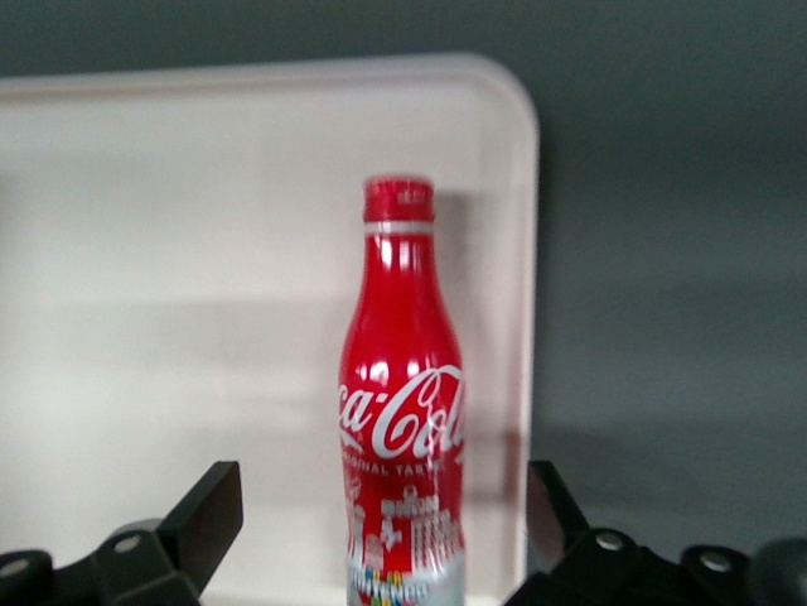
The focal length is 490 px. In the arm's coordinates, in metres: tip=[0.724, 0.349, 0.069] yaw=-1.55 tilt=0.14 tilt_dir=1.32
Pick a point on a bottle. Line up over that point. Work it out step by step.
Bottle: at (401, 384)
Spot straight below the gripper: (394, 438)
Offset right in the image ≈ 0.003 m
Offset up in the image ≈ 0.020 m
Image right, in the arm's axes = (cos(yaw), sin(yaw)) = (cos(-1.55), sin(-1.55)) = (0.021, -1.000)
Image up, in the arm's axes = (-sin(yaw), cos(yaw)) = (1.000, 0.021)
Move = offset right * image right + offset up * image up = 0.003 * (0.021, -1.000) + 0.020 * (1.000, 0.021) = (0.020, -0.003) m
Goal = tip + move = (0.724, 0.349) + (0.020, -0.003) = (0.744, 0.346) m
Distance to move = sqrt(0.020^2 + (-0.003)^2) = 0.02022 m
Lined up before moving (within 0.02 m)? 0.02022 >= 0.02, so no
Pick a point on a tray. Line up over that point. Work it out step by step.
Tray: at (167, 344)
Spot straight below the gripper: (394, 438)
Offset right in the image ≈ -0.134 m
Offset up in the image ≈ 0.025 m
Image right, in the arm's axes = (cos(yaw), sin(yaw)) = (cos(-1.55), sin(-1.55)) = (0.021, -1.000)
Image up, in the arm's axes = (-sin(yaw), cos(yaw)) = (1.000, 0.021)
Move = offset right * image right + offset up * image up = -0.134 * (0.021, -1.000) + 0.025 * (1.000, 0.021) = (0.022, 0.135) m
Goal = tip + move = (0.724, 0.349) + (0.022, 0.135) = (0.746, 0.484) m
Distance to move = sqrt(0.022^2 + 0.135^2) = 0.137 m
Lined up before moving (within 0.02 m)? 0.137 >= 0.02, so no
